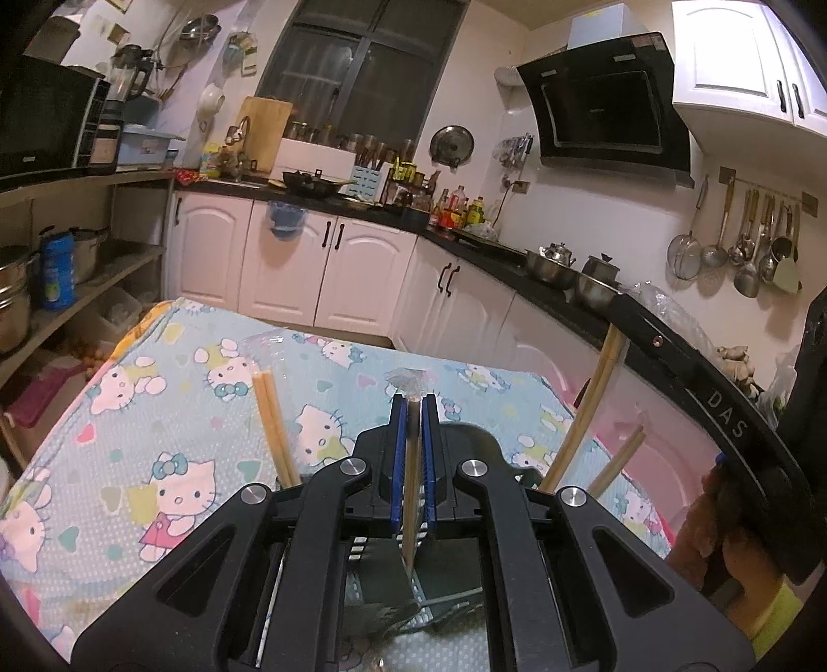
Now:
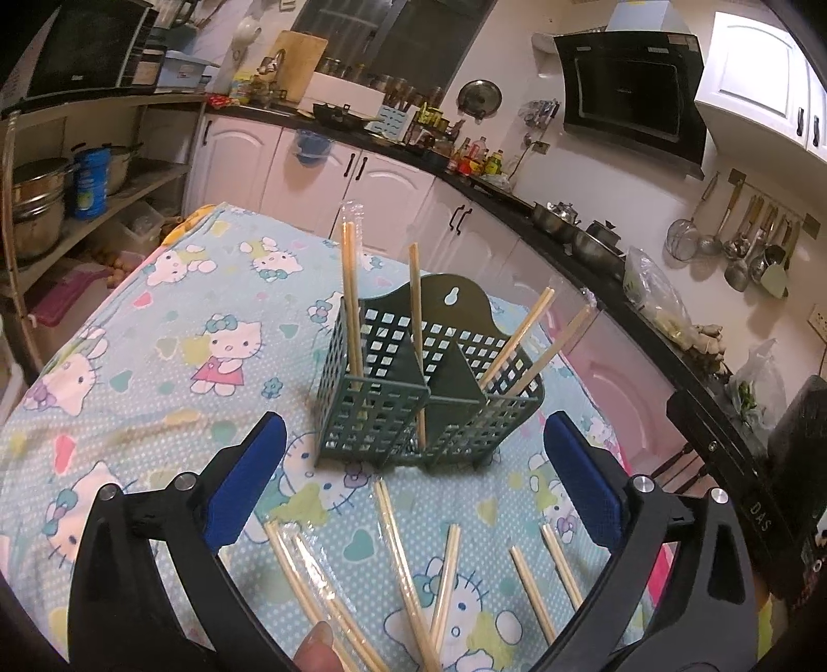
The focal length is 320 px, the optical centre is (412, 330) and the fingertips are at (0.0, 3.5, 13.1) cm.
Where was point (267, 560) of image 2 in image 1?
out of view
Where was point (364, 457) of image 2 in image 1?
[354, 633]
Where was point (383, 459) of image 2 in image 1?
[380, 633]
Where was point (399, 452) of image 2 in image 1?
[397, 627]
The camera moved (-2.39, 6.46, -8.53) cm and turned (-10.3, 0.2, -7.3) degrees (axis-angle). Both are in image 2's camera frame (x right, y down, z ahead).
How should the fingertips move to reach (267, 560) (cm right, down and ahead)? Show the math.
Match in image 1: out of view, so can't triangulate
Estimated depth ~ 15.9 cm
Right of the camera ~ -9.9 cm
Down from the camera ~ 15.8 cm
Offset = (right, down, depth) - fingertips = (-9.9, 15.8, 15.9) - (0.0, 3.5, 13.1) = (-9.9, 12.3, 2.8) cm
Between the fingers? no
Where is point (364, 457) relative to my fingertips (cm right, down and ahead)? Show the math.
Match in image 1: (354, 633)
Lens distortion: too large to triangulate
Estimated depth ~ 25.9 cm
Right of the camera ~ -4.2 cm
Down from the camera ~ 11.0 cm
Offset = (right, down, depth) - fingertips = (-4.2, 11.0, 25.9) - (0.0, 3.5, 13.1) = (-4.2, 7.5, 12.8) cm
Between the fingers? no
